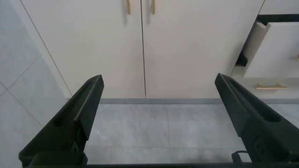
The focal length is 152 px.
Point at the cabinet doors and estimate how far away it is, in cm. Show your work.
Pixel: (187, 42)
Opposite edges: (144, 49), (241, 49)
Apparent span = 241 - 144 = 97 px
Actual span ~ 36.8 cm
Distance from the camera = focal length * actual span / apparent span = 152 * 36.8 / 97 = 57.7 cm
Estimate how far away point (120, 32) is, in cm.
52.3
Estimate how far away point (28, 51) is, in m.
0.524
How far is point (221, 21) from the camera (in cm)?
49.7
